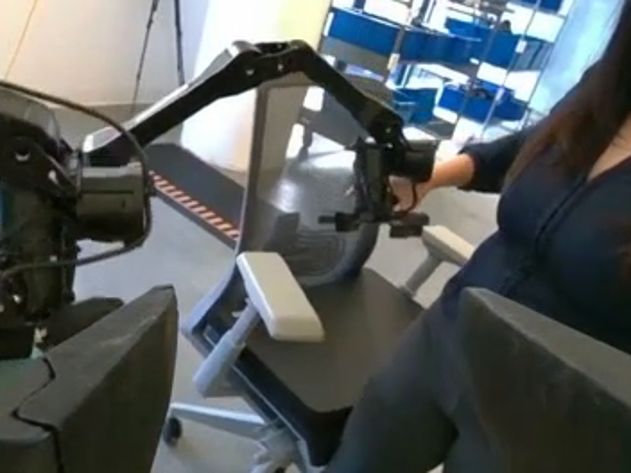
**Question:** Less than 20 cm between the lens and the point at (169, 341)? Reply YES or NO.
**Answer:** YES.

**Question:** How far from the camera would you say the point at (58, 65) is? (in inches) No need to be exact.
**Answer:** 122 in.

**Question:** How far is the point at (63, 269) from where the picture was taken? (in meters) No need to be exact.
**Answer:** 0.52 m.

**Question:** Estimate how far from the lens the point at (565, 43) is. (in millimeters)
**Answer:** 4261 mm.

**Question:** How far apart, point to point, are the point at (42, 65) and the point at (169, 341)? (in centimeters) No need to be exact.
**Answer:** 343 cm.

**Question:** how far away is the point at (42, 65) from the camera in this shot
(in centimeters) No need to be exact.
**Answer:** 303 cm.

